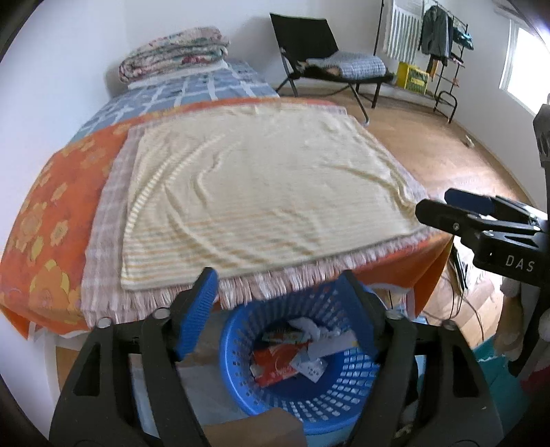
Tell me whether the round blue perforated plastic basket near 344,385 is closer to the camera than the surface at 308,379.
yes
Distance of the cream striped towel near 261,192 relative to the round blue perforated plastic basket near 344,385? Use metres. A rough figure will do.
~0.38 metres
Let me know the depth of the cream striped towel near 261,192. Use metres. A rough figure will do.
~0.32 metres
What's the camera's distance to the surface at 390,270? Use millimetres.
~359 millimetres
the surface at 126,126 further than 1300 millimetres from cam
no
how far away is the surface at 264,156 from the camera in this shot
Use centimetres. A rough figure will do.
~38 centimetres
